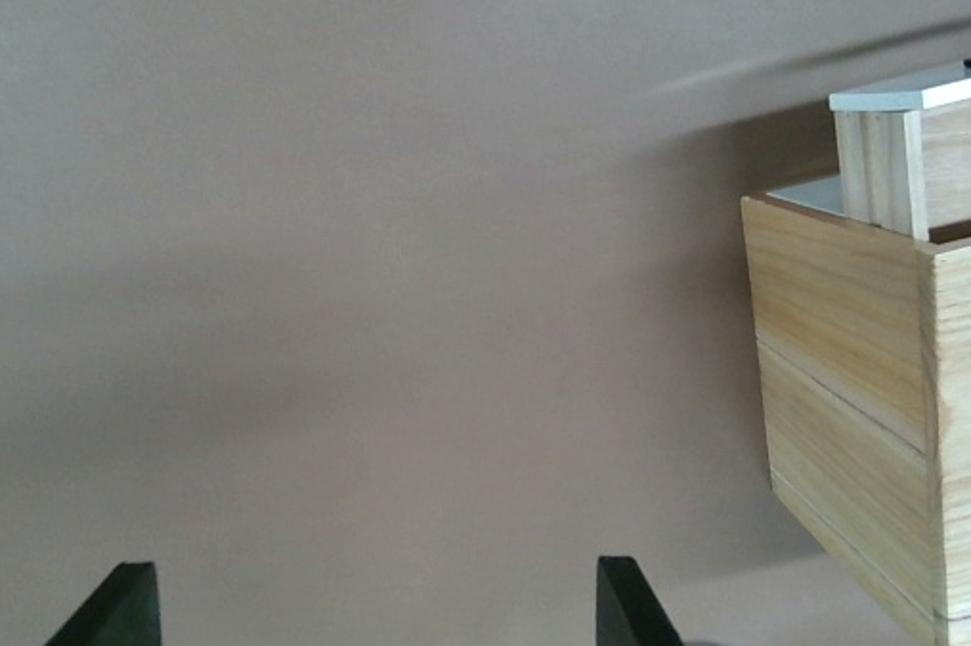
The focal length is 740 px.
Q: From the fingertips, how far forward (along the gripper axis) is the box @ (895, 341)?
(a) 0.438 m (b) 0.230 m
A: (b)
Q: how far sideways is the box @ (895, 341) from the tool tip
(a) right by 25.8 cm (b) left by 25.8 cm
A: (a)
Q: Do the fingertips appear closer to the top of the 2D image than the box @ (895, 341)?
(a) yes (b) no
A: (b)
